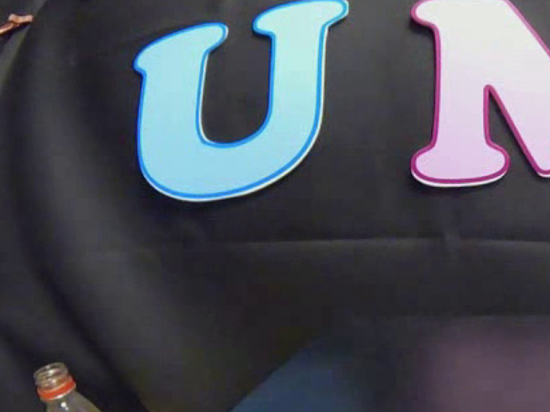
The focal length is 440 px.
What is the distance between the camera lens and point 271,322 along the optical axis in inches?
21.26

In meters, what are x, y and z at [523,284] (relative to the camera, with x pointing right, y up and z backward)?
(0.285, -0.100, -0.436)

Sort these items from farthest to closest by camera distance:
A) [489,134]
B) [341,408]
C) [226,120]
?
[226,120]
[489,134]
[341,408]

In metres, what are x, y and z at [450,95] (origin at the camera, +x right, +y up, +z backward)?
(0.188, 0.156, -0.477)

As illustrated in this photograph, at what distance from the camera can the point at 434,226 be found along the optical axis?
47.6 cm

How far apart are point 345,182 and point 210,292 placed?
0.768 ft

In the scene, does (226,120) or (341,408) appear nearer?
(341,408)

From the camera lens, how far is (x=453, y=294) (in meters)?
0.465

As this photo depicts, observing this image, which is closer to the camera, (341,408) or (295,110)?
(341,408)

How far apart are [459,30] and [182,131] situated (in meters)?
0.371

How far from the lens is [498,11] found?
46.2 centimetres

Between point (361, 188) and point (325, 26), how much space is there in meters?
0.254

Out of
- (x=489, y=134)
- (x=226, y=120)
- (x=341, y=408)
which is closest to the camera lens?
(x=341, y=408)

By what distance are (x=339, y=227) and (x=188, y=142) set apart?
9.67 inches

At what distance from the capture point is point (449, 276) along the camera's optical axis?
0.468 m

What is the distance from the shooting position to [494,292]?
0.448 metres

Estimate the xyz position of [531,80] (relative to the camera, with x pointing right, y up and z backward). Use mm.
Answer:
(278, 189, -445)

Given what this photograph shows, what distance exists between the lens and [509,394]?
6.44 inches

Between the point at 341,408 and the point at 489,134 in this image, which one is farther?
the point at 489,134

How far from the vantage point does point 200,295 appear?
0.573 metres

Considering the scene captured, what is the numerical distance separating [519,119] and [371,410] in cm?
42.5

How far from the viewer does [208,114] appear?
0.573 meters

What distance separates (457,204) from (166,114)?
0.416m
